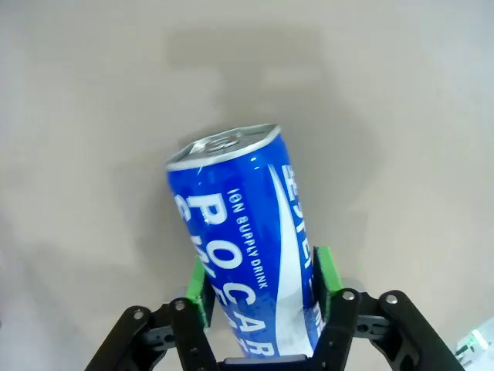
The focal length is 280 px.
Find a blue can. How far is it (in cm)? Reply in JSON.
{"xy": [232, 181], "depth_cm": 9.4}
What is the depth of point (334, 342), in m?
0.08
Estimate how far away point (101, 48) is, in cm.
11.7
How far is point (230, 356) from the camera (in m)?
0.20
